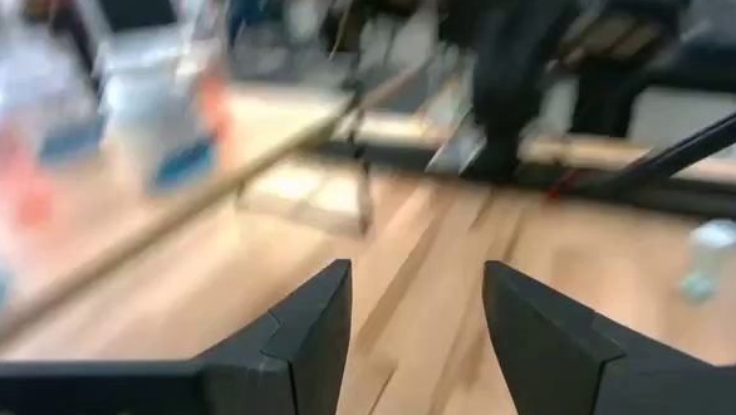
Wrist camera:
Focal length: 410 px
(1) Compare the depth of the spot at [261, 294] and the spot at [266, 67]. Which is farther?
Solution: Looks like the spot at [266, 67].
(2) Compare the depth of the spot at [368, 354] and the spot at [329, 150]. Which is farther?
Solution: Looks like the spot at [329, 150].
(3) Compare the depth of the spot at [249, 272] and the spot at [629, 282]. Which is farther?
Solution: Looks like the spot at [249, 272].
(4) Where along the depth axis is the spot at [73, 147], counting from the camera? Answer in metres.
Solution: The spot at [73, 147] sits about 0.328 meters away.
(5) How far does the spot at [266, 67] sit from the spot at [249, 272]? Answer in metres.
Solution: roughly 3.888 meters
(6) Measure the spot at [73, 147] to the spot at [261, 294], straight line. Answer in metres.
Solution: It comes to 0.196 meters.
